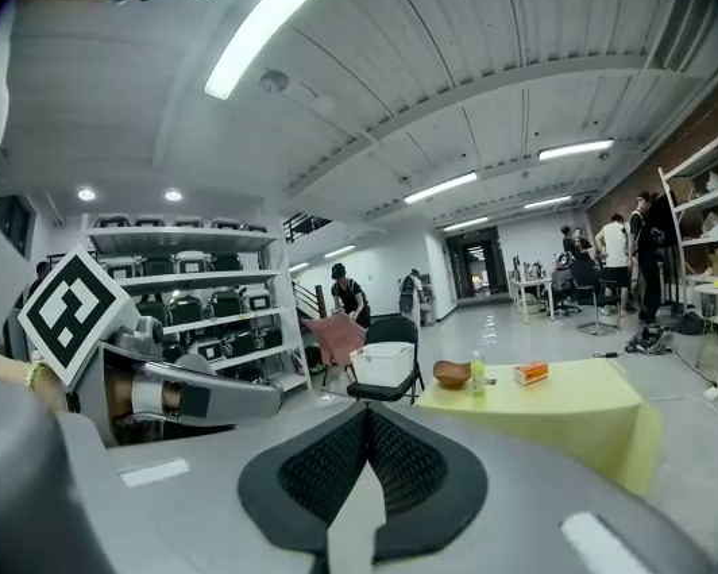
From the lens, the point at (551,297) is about 2.7 metres away.
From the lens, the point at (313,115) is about 1.8 metres away.
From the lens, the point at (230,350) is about 1.7 metres away.
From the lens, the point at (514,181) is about 3.4 metres away.
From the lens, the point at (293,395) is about 2.1 metres away.
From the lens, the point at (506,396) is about 0.7 metres away.
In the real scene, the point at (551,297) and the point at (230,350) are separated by 4.7 metres, point to point.
